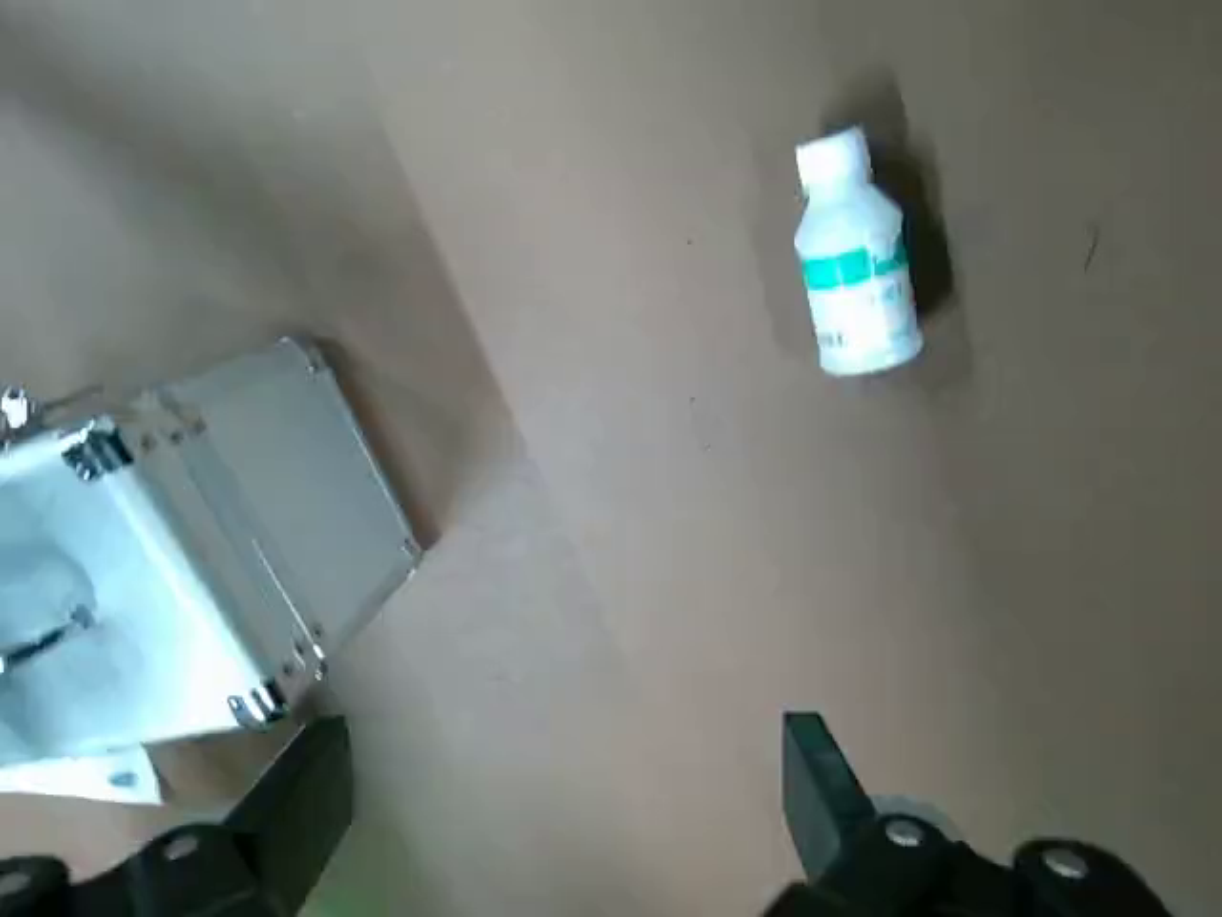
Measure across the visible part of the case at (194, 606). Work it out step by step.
True size ≈ 15.7 cm
Edge pixels: (131, 400), (232, 728)
Apparent size = √((232 − 131)² + (728 − 400)²) = 343 px
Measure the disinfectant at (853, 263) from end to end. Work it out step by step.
True size ≈ 10.0 cm
Edge pixels: (833, 135), (871, 371)
Apparent size = √((871 − 833)² + (371 − 135)²) = 239 px
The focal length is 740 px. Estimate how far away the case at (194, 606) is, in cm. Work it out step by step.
Distance = focal length × true size / apparent size = 740 × 15.7 / 343 = 33.9 cm
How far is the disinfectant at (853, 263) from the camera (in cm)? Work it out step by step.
Distance = focal length × true size / apparent size = 740 × 10.0 / 239 = 31.0 cm
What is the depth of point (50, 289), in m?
0.463
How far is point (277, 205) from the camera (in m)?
0.405
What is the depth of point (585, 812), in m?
0.542
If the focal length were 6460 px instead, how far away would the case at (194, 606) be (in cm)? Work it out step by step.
Distance = focal length × true size / apparent size = 6460 × 15.7 / 343 = 295.7 cm
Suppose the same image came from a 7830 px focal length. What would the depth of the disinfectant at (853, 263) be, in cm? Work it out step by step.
Distance = focal length × true size / apparent size = 7830 × 10.0 / 239 = 327.6 cm
